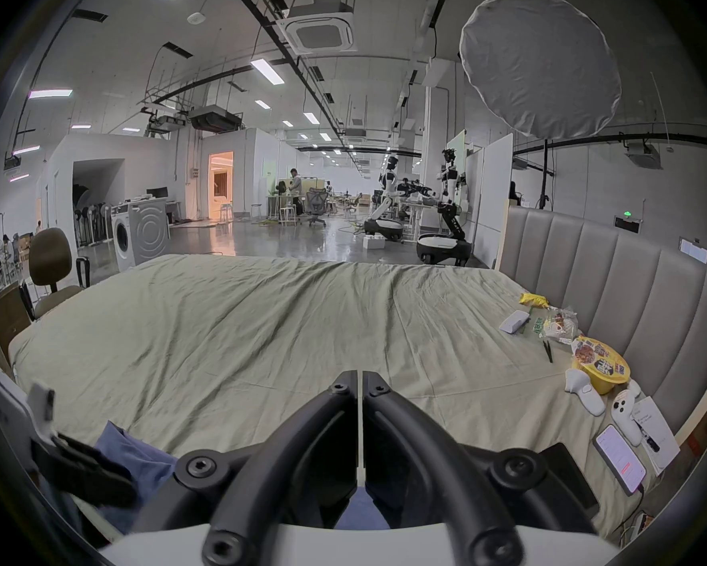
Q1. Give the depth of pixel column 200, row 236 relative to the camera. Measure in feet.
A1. 14.3

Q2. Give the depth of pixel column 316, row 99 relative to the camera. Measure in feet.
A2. 16.3

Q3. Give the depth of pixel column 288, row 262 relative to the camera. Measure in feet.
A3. 3.3

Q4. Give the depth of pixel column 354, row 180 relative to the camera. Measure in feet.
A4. 21.2

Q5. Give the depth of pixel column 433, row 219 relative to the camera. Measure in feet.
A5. 15.2

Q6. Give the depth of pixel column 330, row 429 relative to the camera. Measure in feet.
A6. 0.2

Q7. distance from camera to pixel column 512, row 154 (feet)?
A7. 6.1

